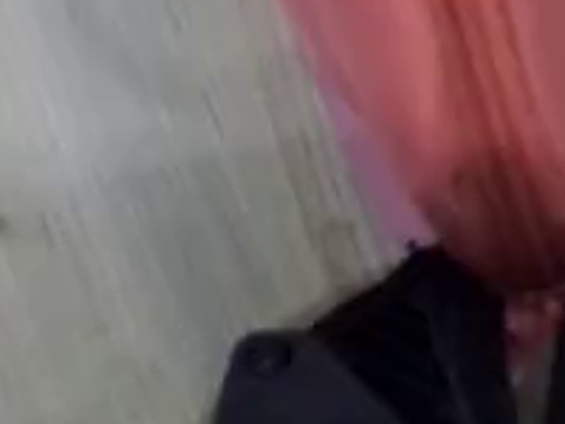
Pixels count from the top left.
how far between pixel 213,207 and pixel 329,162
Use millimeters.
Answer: 31 millimeters
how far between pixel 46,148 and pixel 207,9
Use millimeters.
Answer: 53 millimeters
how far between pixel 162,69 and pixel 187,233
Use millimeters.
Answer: 40 millimeters
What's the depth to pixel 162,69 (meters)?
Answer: 0.260 meters
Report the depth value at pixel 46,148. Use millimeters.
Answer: 272 millimeters
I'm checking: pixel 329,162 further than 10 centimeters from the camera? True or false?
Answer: true
